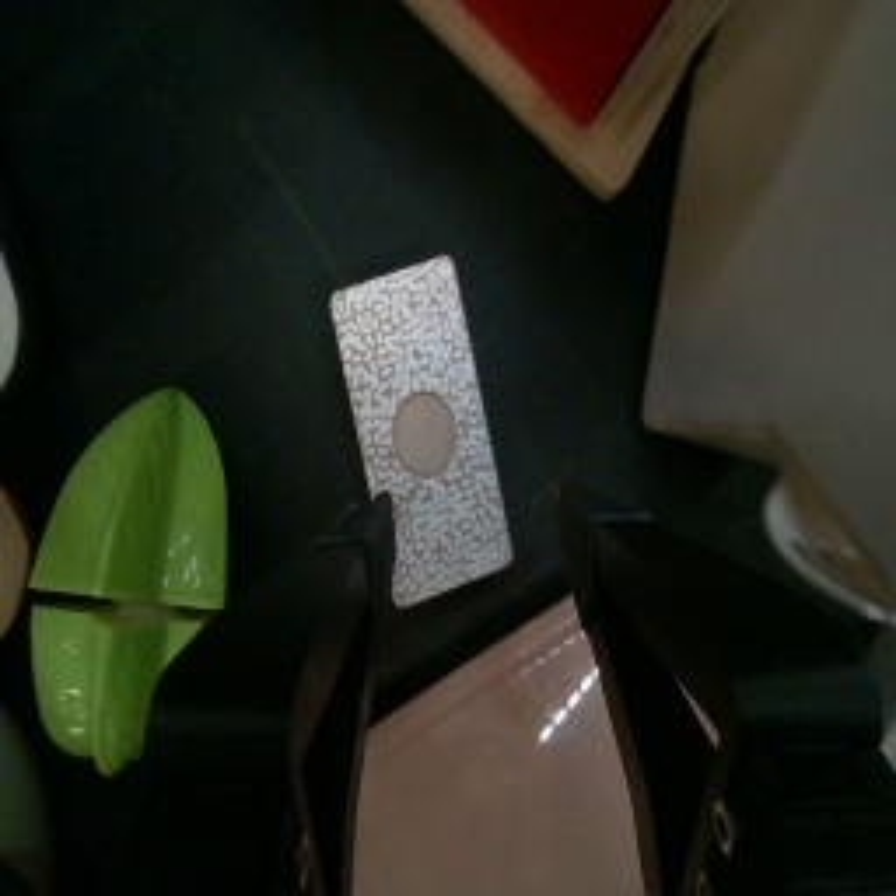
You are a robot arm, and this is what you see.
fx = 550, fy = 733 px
Q: Jaw opening for the grey-patterned white card (inches)?
A: 1.3 inches
